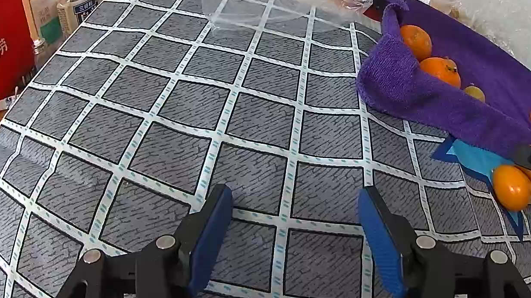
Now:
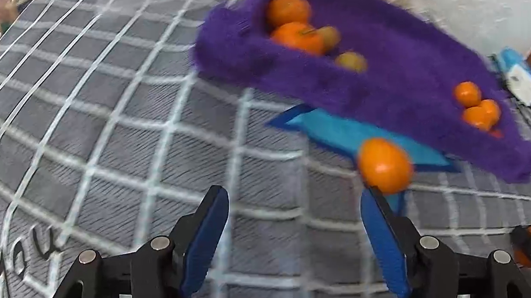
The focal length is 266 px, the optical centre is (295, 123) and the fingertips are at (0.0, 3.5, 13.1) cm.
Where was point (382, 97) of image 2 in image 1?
[502, 127]
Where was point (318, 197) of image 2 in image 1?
[480, 218]
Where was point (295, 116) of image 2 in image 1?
[449, 147]
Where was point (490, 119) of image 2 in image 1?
out of view
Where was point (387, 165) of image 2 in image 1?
[521, 187]
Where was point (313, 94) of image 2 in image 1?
[458, 126]
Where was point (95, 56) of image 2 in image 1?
[231, 78]
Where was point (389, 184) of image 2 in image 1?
[519, 202]
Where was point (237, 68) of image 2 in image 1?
[401, 102]
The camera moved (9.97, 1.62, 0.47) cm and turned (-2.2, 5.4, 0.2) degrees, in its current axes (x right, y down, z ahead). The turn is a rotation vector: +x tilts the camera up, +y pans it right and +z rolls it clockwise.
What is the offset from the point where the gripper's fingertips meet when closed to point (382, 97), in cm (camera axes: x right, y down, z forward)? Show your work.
In image 1: (502, 127)
Lens distortion: too large to triangulate
Depth by eye ≈ 18.5 cm
Right of the camera ≈ 6.3 cm
Down from the camera ≈ -1.8 cm
Offset = (right, down, depth) - fingertips = (6.3, -1.8, 18.5) - (0.0, 3.5, 13.1) = (6.3, -5.3, 5.4) cm
Would the fingertips close on that exact spot? no
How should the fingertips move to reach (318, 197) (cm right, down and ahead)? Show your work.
In image 1: (480, 218)
Lens distortion: too large to triangulate
Depth by eye ≈ 15.1 cm
Right of the camera ≈ 1.3 cm
Down from the camera ≈ 4.4 cm
Offset = (right, down, depth) - fingertips = (1.3, 4.4, 15.1) - (0.0, 3.5, 13.1) = (1.3, 0.9, 2.0) cm
Would the fingertips close on that exact spot? no
